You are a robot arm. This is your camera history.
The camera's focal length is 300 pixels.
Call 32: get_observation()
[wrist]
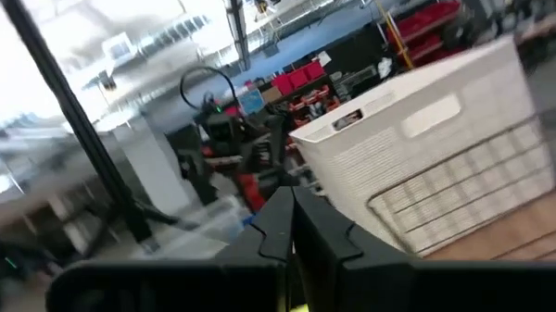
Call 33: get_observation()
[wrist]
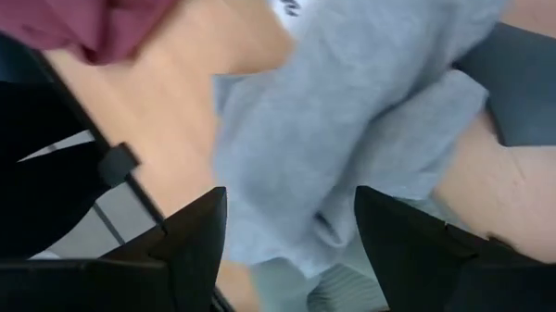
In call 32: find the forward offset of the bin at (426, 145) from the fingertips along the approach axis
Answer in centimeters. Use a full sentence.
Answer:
The axial distance from the jaws to the bin at (426, 145) is 27 cm.
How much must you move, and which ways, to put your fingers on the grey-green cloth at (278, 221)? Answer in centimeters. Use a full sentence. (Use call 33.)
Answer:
In gripper coordinates, the offset from the fingertips to the grey-green cloth at (278, 221) is 0 cm to the left, 3 cm down and 3 cm forward.
